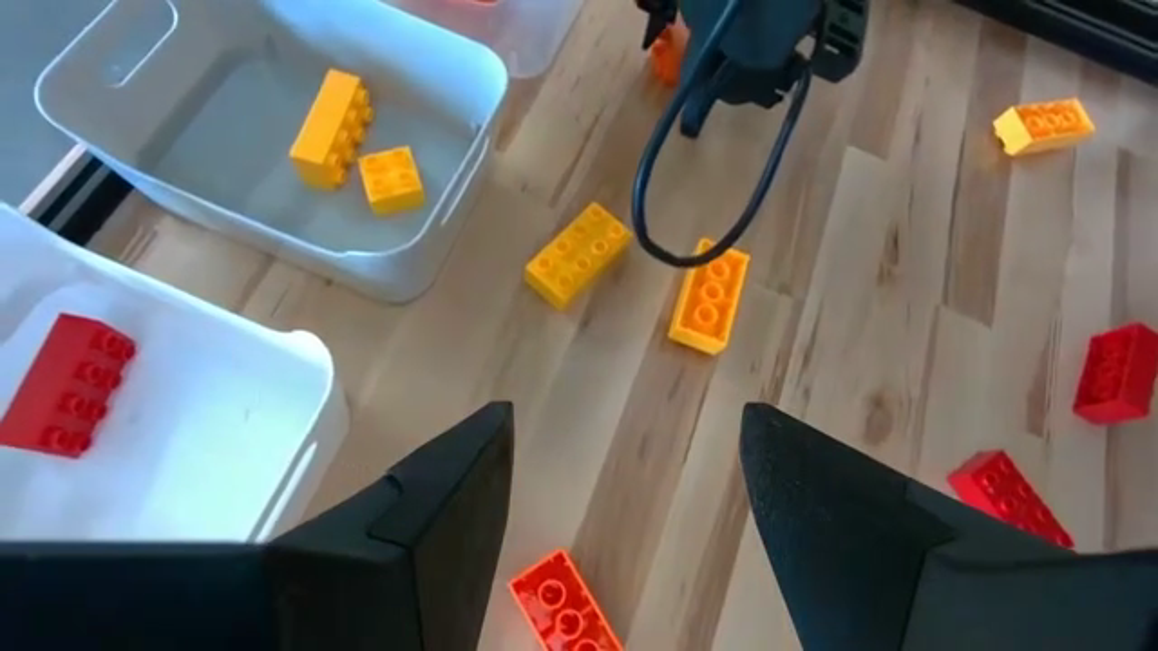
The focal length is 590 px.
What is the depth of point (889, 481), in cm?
7.5
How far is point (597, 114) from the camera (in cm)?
40.9
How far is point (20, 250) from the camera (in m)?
0.28
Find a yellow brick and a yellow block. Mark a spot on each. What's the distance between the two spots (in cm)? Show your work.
Yellow brick: at (592, 241), depth ≈ 35.3 cm
Yellow block: at (335, 125), depth ≈ 33.7 cm
Offset across the image ≈ 16.2 cm
Depth offset = 35.3 - 33.7 = 1.6 cm
Straight-line distance = sqrt(offset across the image^2 + depth offset^2) = sqrt(16.2^2 + 1.6^2) = 16.3 cm
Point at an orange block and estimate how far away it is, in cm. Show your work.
Pixel: (713, 281)
Edge pixels: (683, 289), (736, 306)
Size in pixels = sqrt((736 - 683)^2 + (306 - 289)^2) = 56 px
Real size ≈ 3.3 cm
Depth = focal length * real size / size in pixels = 590 * 3.3 / 56 = 34.8 cm
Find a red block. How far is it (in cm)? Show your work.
Pixel: (58, 407)
Edge pixels: (36, 451), (98, 322)
Size in pixels = sqrt((98 - 36)^2 + (451 - 322)^2) = 143 px
Real size ≈ 6.3 cm
Depth = focal length * real size / size in pixels = 590 * 6.3 / 143 = 26.0 cm
